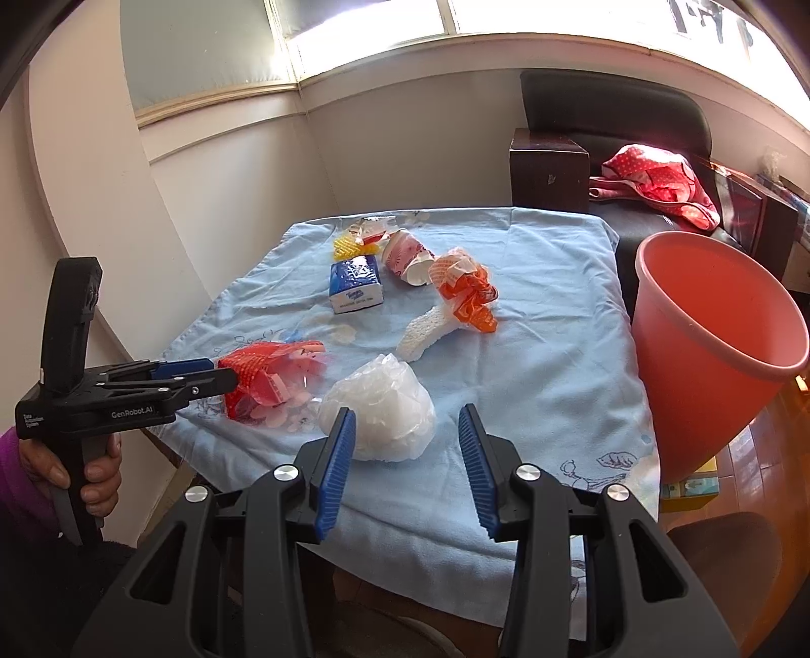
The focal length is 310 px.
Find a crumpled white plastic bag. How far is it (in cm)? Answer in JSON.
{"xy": [377, 407], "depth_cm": 15.5}
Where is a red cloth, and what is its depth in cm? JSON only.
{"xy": [653, 177], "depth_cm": 62.8}
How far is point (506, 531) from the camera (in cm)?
6.4
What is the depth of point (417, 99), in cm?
105.8
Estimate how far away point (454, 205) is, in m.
1.405
